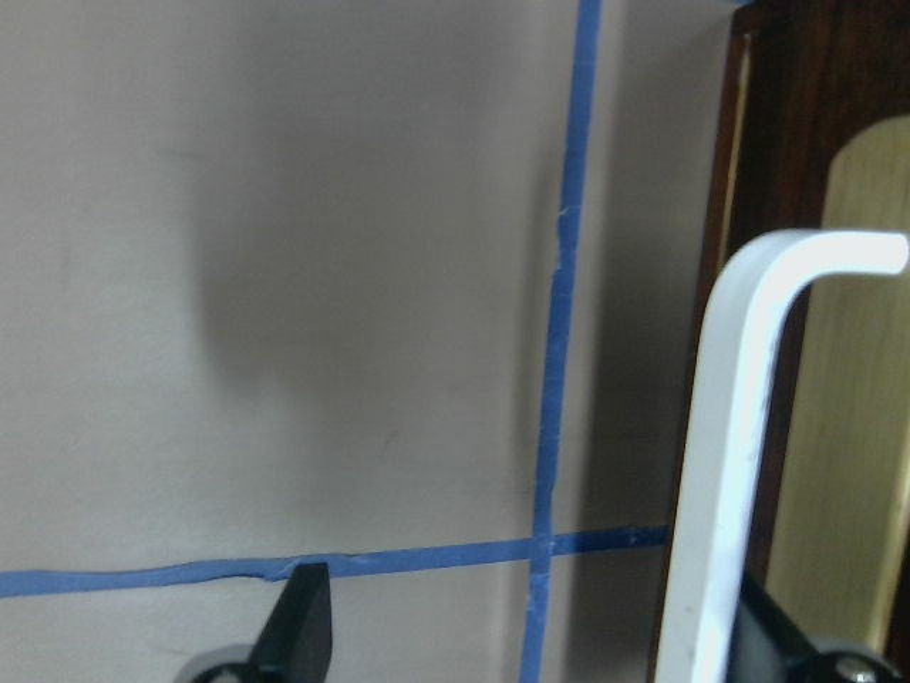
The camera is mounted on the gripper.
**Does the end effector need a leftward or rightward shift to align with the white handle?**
The lateral correction needed for the white handle is to the right.

